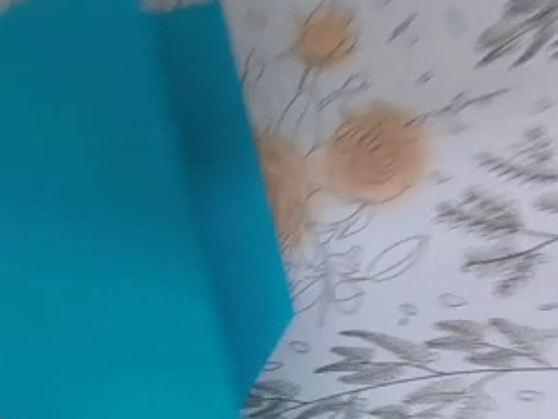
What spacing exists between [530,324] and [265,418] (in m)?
0.085

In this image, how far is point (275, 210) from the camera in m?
0.225

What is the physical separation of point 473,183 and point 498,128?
18 mm

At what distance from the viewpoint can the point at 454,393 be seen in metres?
0.216

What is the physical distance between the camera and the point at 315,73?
22.5 cm

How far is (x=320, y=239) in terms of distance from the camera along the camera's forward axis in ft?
0.731

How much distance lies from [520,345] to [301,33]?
0.114 metres

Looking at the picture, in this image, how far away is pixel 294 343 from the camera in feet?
0.730

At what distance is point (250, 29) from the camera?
228 mm

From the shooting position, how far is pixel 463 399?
216 millimetres

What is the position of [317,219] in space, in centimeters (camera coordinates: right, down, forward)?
(1.2, 0.3, 22.3)

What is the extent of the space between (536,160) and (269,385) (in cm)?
10.5

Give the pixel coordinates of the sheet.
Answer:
(99, 315)

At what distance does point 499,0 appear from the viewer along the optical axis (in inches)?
8.62

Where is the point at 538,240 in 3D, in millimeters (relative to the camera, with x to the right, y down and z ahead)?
(77, 9, 215)
